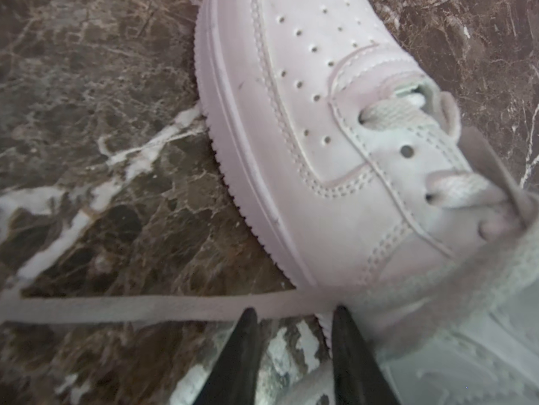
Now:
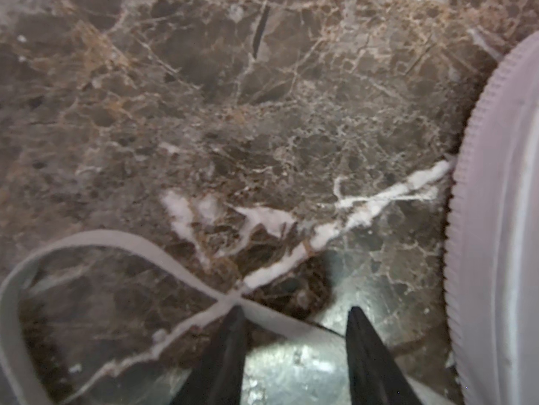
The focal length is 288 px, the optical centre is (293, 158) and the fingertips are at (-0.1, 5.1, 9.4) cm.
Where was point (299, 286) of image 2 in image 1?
[93, 253]
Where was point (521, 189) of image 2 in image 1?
[226, 90]
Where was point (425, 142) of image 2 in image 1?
[179, 87]
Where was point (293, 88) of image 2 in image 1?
[14, 67]
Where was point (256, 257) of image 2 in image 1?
[26, 245]
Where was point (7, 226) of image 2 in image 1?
out of view
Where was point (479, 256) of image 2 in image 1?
[231, 157]
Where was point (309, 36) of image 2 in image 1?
[17, 18]
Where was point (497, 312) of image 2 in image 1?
[255, 190]
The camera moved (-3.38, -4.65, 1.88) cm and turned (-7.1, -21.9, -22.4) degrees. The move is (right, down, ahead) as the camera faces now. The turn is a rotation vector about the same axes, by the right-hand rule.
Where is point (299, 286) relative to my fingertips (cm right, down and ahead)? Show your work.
Same point in image 1: (93, 253)
Lens distortion: small
With the camera's turn undone = (93, 253) rotated by (7.1, 21.9, 22.4) degrees = (217, 154)
Shift in y = 154 − 286 = -132 px
Pixels from centre = 154 − 158 = -4 px
Depth = (focal length × move down − pixels from centre × move ahead) / shift = (288 × (-4.65) − (-4) × 1.88) / (-132) = (-1339.2 − (-7.52)) / (-132) = -1331.68 / (-132) = 10.1 cm
Right of the camera ≈ 0.2 cm
Down from the camera ≈ 4.2 cm
Offset = (right, down, depth) − fingertips = (0.2, 4.2, 10.1) − (-0.1, 5.1, 9.4) = (0.3, -0.9, 0.7) cm
Between the fingers? maybe
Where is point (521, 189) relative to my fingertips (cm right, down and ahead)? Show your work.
Same point in image 1: (226, 90)
Lens distortion: small
With the camera's turn undone = (226, 90) rotated by (7.1, 21.9, 22.4) degrees = (374, 52)
Shift in x = 374 − 521 = -147 px
Pixels from centre = 374 − 293 = 81 px
Depth = (focal length × move right − pixels from centre × move ahead) / shift = (288 × (-3.38) − 81 × 1.88) / (-147) = (-973.44 − 152.28) / (-147) = -1125.72 / (-147) = 7.7 cm
Right of the camera = (x − centre x) × depth / focal length = (521 − 293) × 7.7 / 288 = 6.1 cm
Down from the camera = (y − centre y) × depth / focal length = (189 − 158) × 7.7 / 288 = 0.8 cm
Offset = (right, down, depth) − fingertips = (6.1, 0.8, 7.7) − (-0.1, 5.1, 9.4) = (6.2, -4.3, -1.7) cm
Between the fingers? no
